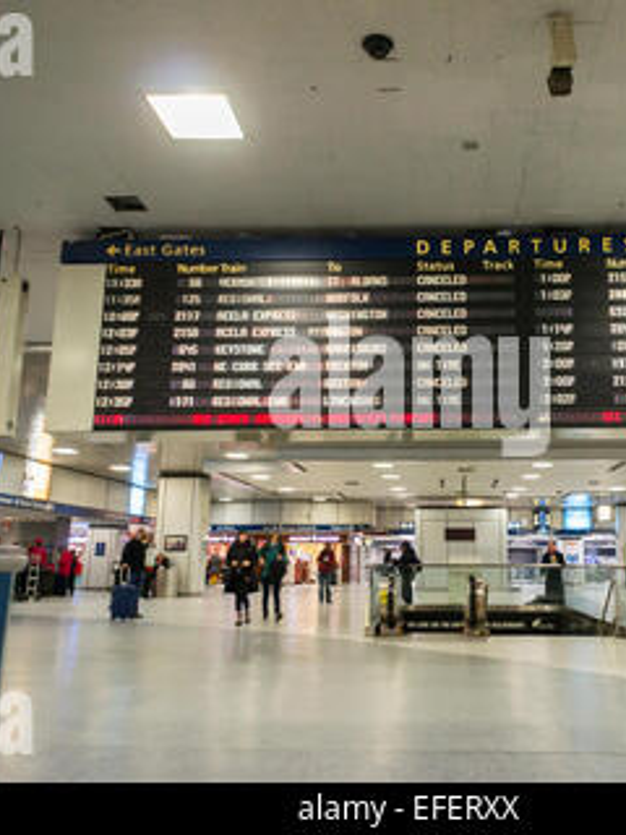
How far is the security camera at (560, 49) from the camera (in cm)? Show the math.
Endpoints: (563, 11), (560, 97)
True size ≈ 39.1 cm
Size in the image = √((563 − 560)² + (97 − 11)²) = 86 px
Focal length ≈ 710 px
Distance from the camera = focal length × true size / size in the image = 710 × 39.1 / 86 = 322.8 cm
